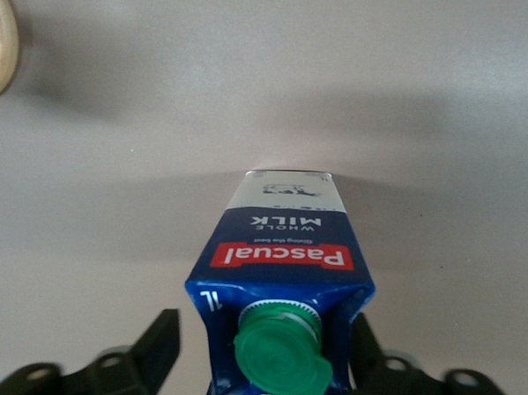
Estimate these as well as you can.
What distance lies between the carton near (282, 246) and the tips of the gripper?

About 47 millimetres.

